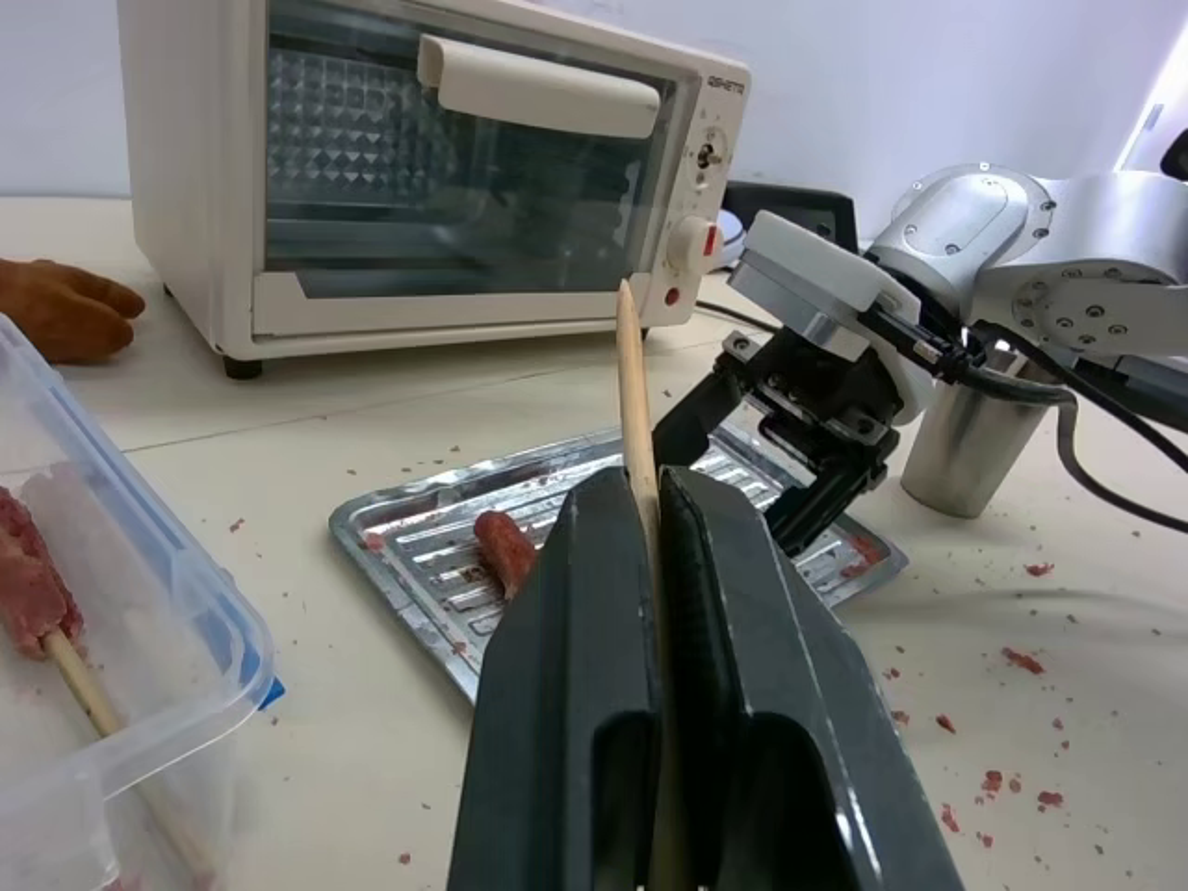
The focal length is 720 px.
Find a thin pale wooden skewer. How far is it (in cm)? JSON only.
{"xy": [633, 400], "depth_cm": 12.6}
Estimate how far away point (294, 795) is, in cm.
18.8
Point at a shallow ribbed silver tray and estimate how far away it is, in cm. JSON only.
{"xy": [418, 542], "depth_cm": 28.3}
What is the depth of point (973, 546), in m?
0.379
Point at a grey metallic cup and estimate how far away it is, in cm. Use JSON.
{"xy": [969, 431], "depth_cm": 38.1}
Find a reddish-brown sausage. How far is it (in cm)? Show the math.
Location: (502, 544)
Edges: (483, 564), (527, 537)
Size in pixels = sqrt((527 - 483)**2 + (564 - 537)**2) = 52 px
True size ~ 2.0 cm
Distance = focal length * true size / size in pixels = 720 * 2.0 / 52 = 27.7 cm
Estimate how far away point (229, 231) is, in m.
0.327
